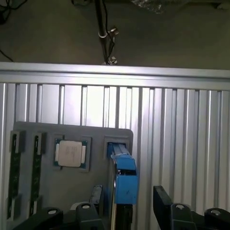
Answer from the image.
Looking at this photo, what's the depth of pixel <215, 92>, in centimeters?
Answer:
33.7 cm
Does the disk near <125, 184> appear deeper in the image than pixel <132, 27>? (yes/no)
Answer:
no
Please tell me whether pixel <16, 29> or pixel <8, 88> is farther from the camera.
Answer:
pixel <16, 29>
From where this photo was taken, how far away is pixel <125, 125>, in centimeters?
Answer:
33.0 cm
